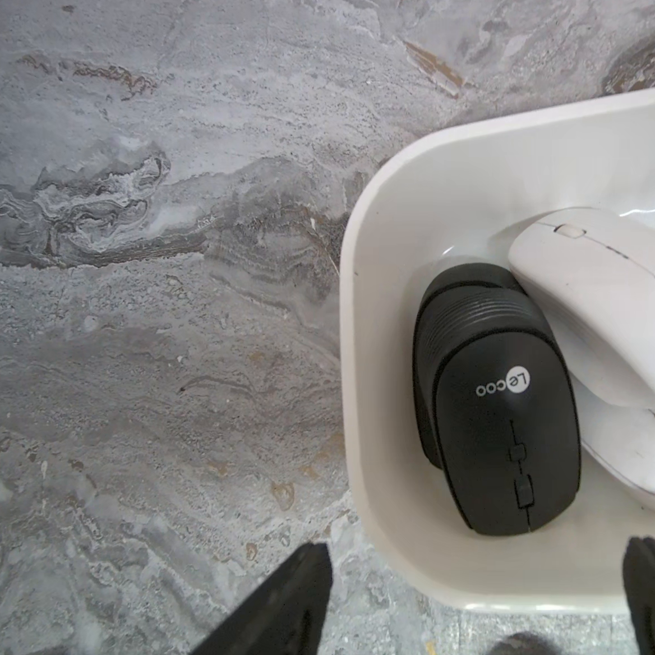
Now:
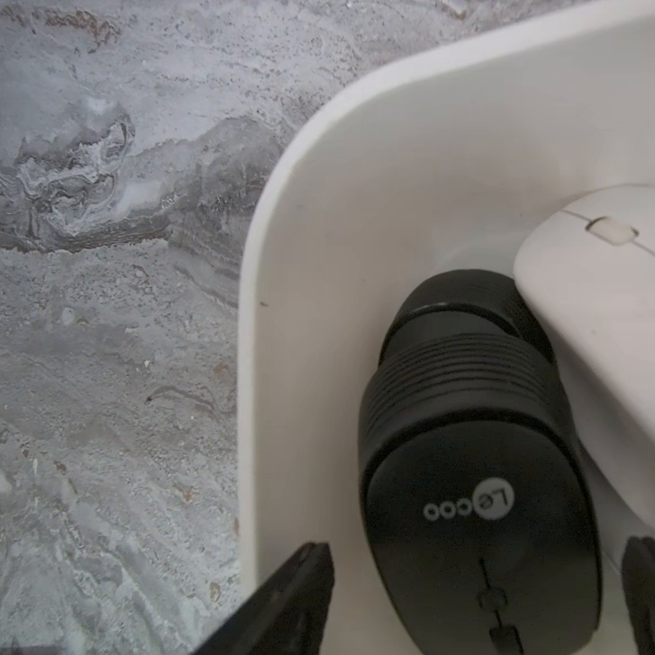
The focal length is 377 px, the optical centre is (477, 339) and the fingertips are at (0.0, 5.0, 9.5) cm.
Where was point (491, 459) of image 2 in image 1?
[515, 355]
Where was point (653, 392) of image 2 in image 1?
[605, 313]
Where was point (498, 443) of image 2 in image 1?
[518, 345]
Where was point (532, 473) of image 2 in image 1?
[539, 363]
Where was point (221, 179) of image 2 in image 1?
[257, 204]
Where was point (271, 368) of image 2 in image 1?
[360, 321]
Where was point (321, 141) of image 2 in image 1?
[397, 173]
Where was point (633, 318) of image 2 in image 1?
[588, 275]
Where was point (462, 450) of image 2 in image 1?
[497, 350]
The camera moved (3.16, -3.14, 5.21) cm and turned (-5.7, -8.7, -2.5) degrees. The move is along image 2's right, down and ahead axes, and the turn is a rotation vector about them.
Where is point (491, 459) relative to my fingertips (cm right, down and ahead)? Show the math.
In image 1: (515, 355)
Lens distortion: small
Corrected for the turn = (515, 355) rotated by (5.7, 8.7, 2.5) degrees = (574, 320)
Shift in y = 320 - 459 = -139 px
Pixels from centre = 320 - 339 = -19 px
Depth = (focal length × move down - pixels from centre × move ahead) / shift = (377 × (-3.14) - (-19) × 5.21) / (-139) = (-1183.78 - (-98.99)) / (-139) = -1084.79 / (-139) = 7.8 cm
Right of the camera ≈ 0.3 cm
Down from the camera ≈ 2.3 cm
From the fingertips = (right, down, depth) - fingertips = (0.3, 2.3, 7.8) - (0.0, 5.0, 9.5) = (0.3, -2.7, -1.7) cm
Between the fingers? no
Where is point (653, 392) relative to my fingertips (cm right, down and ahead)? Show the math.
In image 1: (605, 313)
Lens distortion: small
Corrected for the turn = (605, 313) rotated by (5.7, 8.7, 2.5) degrees = (677, 279)
Shift in y = 279 - 392 = -113 px
Pixels from centre = 279 - 339 = -60 px
Depth = (focal length × move down - pixels from centre × move ahead) / shift = (377 × (-3.14) - (-60) × 5.21) / (-113) = (-1183.78 - (-312.6)) / (-113) = -871.18 / (-113) = 7.7 cm
Right of the camera = (x - centre x) × depth / focal length = (653 - 477) × 7.7 / 377 = 3.6 cm
Down from the camera = (y - centre y) × depth / focal length = (392 - 339) × 7.7 / 377 = 1.1 cm
From the fingertips = (right, down, depth) - fingertips = (3.6, 1.1, 7.7) - (0.0, 5.0, 9.5) = (3.6, -3.9, -1.8) cm
Between the fingers? no
